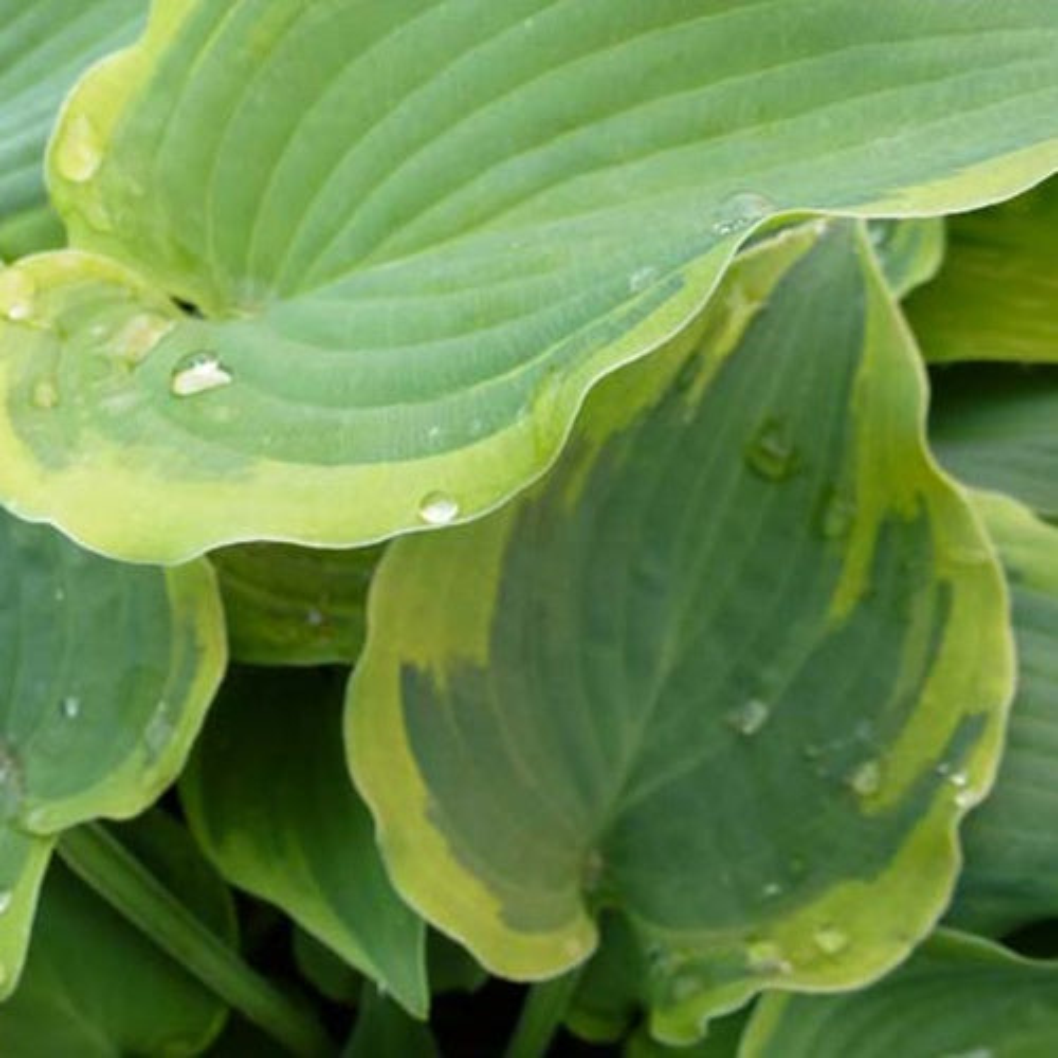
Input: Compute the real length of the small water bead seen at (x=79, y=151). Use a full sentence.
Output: From one end to the other, the small water bead seen at (x=79, y=151) is roughly 1.4 cm.
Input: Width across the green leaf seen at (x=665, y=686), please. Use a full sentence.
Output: The estimated width of the green leaf seen at (x=665, y=686) is 13.0 cm.
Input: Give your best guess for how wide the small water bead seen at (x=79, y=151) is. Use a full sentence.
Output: The estimated width of the small water bead seen at (x=79, y=151) is 0.9 cm.
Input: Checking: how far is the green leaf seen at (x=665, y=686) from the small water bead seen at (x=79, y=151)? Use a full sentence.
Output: Between the green leaf seen at (x=665, y=686) and the small water bead seen at (x=79, y=151), the distance is 16.5 cm.
